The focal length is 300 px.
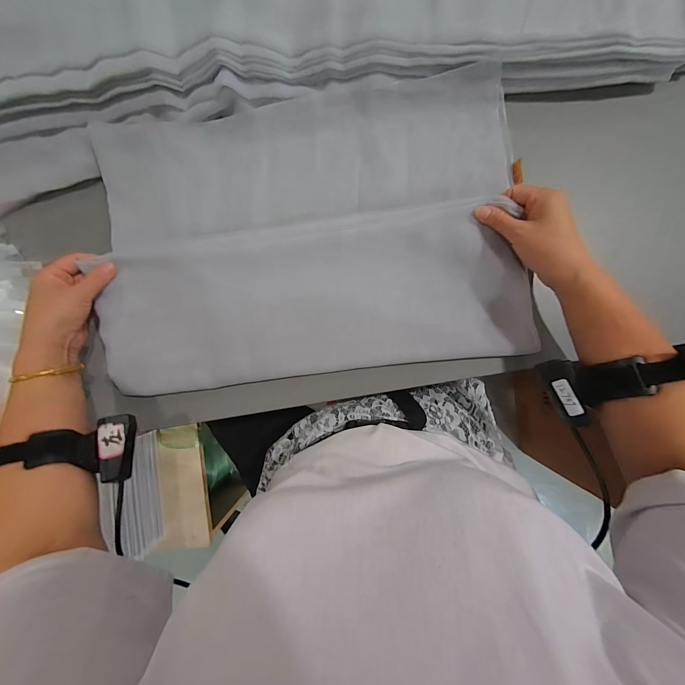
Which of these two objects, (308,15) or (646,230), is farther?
(646,230)

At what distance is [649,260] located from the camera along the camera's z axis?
0.45 m

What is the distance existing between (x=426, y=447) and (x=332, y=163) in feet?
1.24

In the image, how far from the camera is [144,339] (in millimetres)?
386

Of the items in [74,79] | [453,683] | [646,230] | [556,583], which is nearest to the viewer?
[453,683]

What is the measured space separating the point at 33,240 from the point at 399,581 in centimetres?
59.4

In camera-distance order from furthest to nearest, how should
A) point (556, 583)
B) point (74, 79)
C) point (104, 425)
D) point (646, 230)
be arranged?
point (646, 230), point (74, 79), point (104, 425), point (556, 583)

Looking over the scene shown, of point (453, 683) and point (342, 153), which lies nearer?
point (453, 683)

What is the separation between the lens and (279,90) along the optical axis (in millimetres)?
383

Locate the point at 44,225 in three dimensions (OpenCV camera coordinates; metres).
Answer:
(-0.417, -0.163, 0.416)

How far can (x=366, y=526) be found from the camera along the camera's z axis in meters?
0.21

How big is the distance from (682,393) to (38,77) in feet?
2.54

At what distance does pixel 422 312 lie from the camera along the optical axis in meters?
0.38

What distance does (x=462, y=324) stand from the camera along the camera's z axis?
1.252ft

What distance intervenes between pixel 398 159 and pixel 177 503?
89.7 cm

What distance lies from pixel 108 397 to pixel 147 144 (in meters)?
0.35

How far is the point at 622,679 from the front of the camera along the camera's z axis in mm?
141

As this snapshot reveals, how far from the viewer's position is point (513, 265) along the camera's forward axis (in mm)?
363

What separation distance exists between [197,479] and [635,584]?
2.777ft

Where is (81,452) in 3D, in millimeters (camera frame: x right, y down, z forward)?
(-273, 115, 311)

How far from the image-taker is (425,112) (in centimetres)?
38.9

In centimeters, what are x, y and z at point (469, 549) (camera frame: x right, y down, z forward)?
(7.4, 12.1, 17.5)

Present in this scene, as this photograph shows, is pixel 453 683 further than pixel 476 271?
No
